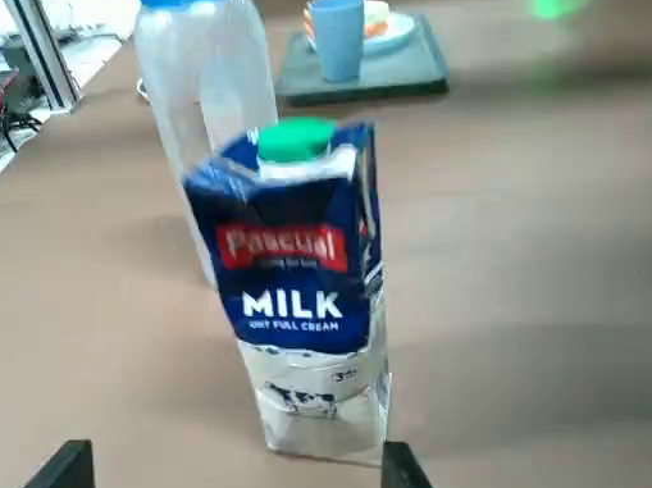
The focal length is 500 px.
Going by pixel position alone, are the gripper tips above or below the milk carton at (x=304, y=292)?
below
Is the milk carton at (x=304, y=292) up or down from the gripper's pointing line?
up
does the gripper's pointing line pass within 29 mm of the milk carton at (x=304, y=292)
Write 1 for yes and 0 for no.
0
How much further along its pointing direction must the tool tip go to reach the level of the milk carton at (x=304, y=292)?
around 2.8 in
